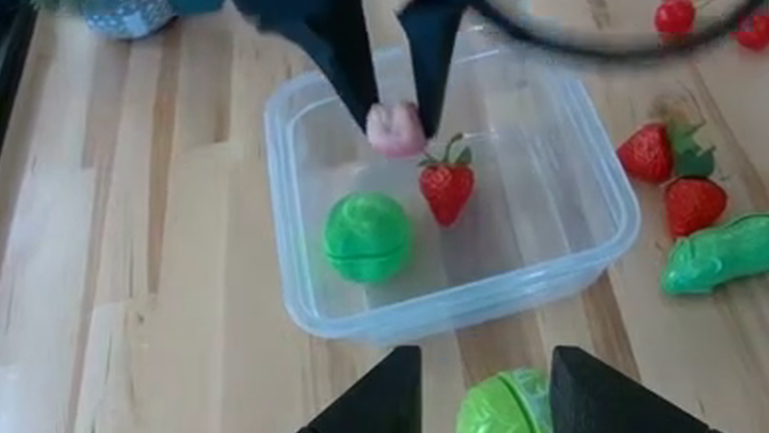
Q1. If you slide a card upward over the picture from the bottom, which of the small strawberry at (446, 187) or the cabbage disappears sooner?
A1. the cabbage

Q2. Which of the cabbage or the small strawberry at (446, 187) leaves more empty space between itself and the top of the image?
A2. the cabbage

